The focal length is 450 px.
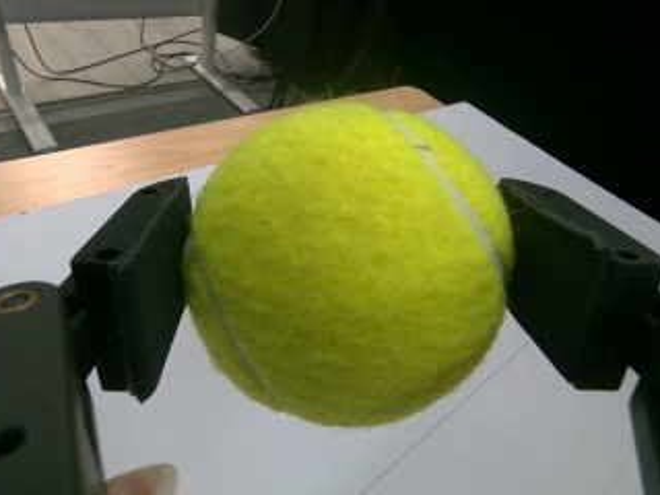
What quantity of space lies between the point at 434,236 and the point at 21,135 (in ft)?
6.033

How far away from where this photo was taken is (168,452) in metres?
0.238

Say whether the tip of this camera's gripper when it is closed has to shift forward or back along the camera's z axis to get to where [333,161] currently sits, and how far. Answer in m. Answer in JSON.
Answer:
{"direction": "back", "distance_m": 0.031}

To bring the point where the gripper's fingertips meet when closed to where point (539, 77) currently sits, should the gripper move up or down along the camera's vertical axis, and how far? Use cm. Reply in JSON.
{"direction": "up", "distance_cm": 45.4}

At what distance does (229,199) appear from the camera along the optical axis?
3.26 inches

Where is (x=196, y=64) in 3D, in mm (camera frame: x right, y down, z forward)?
(-640, -877, 2121)

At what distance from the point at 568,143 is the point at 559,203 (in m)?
1.256

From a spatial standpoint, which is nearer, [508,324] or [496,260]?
[496,260]

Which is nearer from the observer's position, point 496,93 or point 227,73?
point 496,93

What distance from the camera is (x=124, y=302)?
0.074 metres

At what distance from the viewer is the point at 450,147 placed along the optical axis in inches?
3.41

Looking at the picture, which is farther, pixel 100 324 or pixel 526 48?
pixel 526 48

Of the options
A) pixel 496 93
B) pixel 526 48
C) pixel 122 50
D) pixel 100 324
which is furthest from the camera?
pixel 122 50

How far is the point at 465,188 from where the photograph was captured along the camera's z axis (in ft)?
0.269

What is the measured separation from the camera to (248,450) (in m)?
0.249

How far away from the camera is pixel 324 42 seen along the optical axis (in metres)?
1.855

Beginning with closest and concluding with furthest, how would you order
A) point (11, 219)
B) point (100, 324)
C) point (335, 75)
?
point (100, 324) → point (11, 219) → point (335, 75)

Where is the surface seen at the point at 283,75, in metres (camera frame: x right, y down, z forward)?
(-0.235, -0.865, 2.237)

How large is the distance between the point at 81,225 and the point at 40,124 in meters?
1.472

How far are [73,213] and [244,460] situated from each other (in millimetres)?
238

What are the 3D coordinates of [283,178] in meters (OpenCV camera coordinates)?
(-0.008, -0.012, 0.078)

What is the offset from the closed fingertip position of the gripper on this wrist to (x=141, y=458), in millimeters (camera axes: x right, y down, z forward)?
(-101, 117, 125)

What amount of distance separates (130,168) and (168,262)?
0.391 meters

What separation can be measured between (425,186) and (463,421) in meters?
0.259

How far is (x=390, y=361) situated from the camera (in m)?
0.078

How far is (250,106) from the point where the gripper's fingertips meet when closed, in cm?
200.4

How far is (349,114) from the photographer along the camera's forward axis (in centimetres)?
8.5
